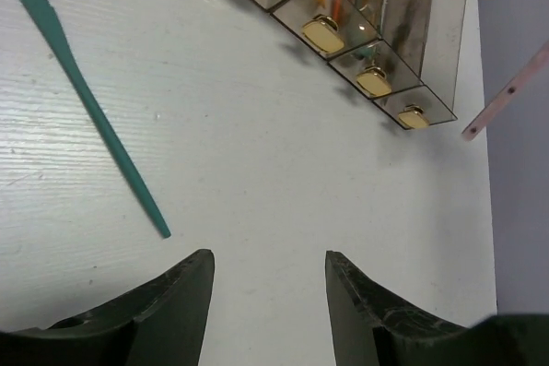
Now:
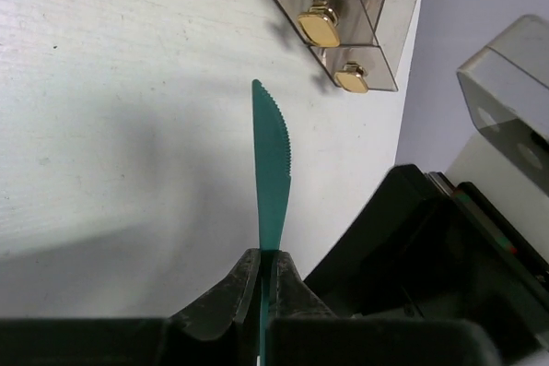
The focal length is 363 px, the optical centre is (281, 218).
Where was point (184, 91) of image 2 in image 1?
[280, 138]
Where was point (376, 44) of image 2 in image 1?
[422, 84]
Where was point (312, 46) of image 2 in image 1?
[375, 99]
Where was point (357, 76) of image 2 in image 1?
[416, 113]
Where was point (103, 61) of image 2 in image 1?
[231, 122]
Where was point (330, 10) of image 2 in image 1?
[378, 68]
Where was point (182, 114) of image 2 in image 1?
[281, 153]
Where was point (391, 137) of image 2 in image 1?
[479, 174]
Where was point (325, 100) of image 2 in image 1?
[397, 141]
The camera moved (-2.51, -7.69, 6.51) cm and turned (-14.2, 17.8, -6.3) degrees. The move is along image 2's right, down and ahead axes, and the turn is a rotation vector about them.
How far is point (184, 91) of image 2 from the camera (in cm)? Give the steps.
In image 1: (280, 138)
Lens distortion: small
With the camera's turn undone = (280, 138) rotated by (14.2, -17.8, 6.3) degrees = (173, 22)
Parallax in y = 22 - 91 = -69 px
Pixels from centre = 22 - 218 = -196 px
Depth = (focal length * move down - pixels from centre * move ahead) / parallax = (363 * (-7.69) - (-196) * 6.51) / (-69) = (-2791.47 - (-1275.96)) / (-69) = -1515.51 / (-69) = 22.0 cm
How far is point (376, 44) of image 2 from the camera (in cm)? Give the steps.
In image 1: (422, 84)
Lens distortion: small
With the camera's turn undone = (422, 84) rotated by (14.2, -17.8, 6.3) degrees = (331, -3)
Parallax in y = -3 - 44 = -47 px
Pixels from centre = -3 - 218 = -221 px
Depth = (focal length * move down - pixels from centre * move ahead) / parallax = (363 * (-7.69) - (-221) * 6.51) / (-47) = (-2791.47 - (-1438.71)) / (-47) = -1352.76 / (-47) = 28.8 cm
